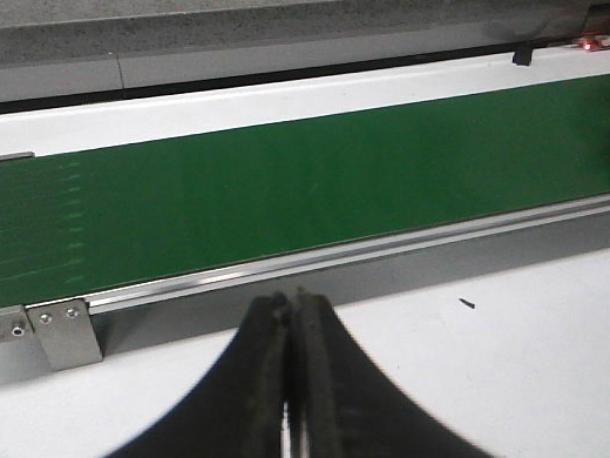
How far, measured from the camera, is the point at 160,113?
0.613 metres

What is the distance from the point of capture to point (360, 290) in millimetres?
458

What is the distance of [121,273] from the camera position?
0.369 metres

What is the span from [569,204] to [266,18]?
1.159 feet

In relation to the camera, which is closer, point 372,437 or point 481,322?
point 372,437

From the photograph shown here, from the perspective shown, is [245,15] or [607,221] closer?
[607,221]

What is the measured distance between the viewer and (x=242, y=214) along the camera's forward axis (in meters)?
0.412

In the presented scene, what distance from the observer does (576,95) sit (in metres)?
0.538

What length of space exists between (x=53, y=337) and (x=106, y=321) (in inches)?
2.26

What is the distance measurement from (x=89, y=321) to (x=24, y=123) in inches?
12.43

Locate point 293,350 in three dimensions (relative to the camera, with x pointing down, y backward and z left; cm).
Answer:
(2.3, -11.0, 0.2)

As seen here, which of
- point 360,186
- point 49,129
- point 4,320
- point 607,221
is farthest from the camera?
point 49,129

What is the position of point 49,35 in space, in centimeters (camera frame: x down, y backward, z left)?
(-18.9, -55.1, 24.9)

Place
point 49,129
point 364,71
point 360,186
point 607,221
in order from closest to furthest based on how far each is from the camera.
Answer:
point 360,186 < point 607,221 < point 49,129 < point 364,71

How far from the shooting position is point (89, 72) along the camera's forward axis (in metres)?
0.600

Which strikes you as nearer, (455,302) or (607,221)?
(455,302)

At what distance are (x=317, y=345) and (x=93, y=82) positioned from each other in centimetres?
59.0

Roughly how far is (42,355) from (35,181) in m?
0.127

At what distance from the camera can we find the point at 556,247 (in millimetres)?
501

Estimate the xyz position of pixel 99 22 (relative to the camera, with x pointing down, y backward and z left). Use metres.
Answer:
(-0.202, -0.554, 0.202)

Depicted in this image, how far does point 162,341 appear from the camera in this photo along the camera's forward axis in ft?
1.366

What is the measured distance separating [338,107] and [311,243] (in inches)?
11.16

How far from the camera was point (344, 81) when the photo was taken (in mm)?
676
